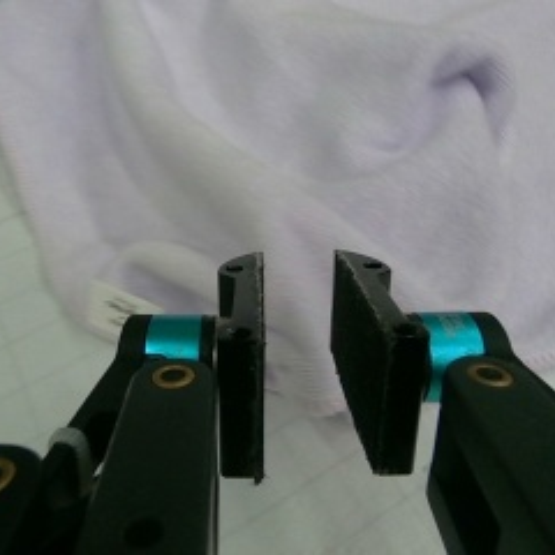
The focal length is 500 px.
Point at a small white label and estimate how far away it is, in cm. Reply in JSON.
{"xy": [112, 306], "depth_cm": 19.2}
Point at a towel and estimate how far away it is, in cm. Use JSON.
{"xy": [486, 142], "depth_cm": 21.7}
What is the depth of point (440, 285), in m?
0.196
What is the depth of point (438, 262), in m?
0.200
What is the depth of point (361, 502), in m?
0.156
